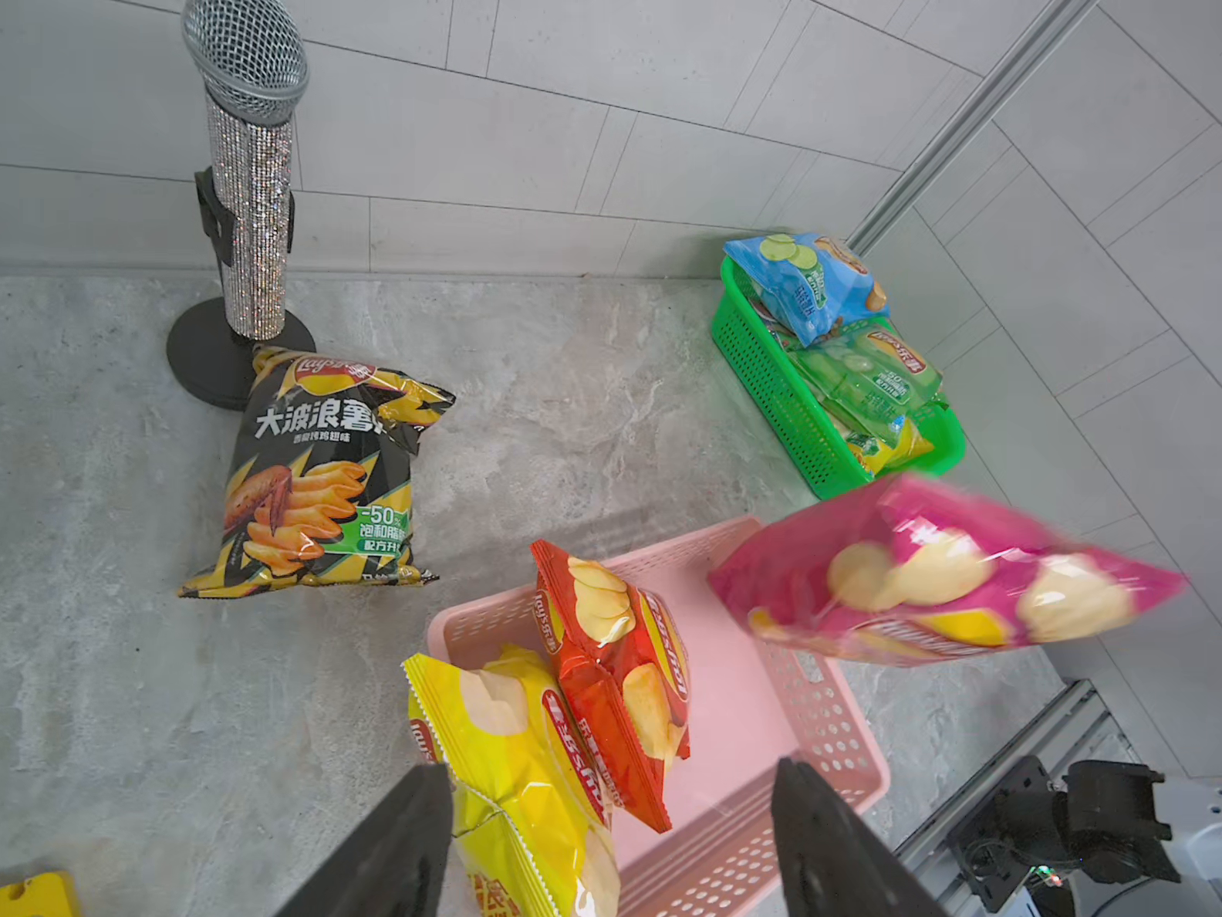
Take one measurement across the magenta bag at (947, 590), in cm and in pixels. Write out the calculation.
Actual size ~ 11.8 cm
Endpoints: (931, 481), (958, 657)
Size in the image = sqrt((958 - 931)**2 + (657 - 481)**2) = 178 px
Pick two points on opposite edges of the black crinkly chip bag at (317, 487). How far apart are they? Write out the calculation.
Actual size ~ 16.4 cm
Endpoints: (307, 584), (331, 357)
Size in the image = sqrt((331 - 307)**2 + (584 - 357)**2) = 228 px
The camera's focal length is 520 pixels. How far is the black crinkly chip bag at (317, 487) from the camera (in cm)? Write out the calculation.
Depth = focal length * actual size / size in the image = 520 * 16.4 / 228 = 37.4 cm
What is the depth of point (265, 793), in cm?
35.1
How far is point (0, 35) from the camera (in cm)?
33.6
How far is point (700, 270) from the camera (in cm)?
81.4
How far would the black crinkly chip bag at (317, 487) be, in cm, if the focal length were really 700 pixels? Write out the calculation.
Depth = focal length * actual size / size in the image = 700 * 16.4 / 228 = 50.4 cm
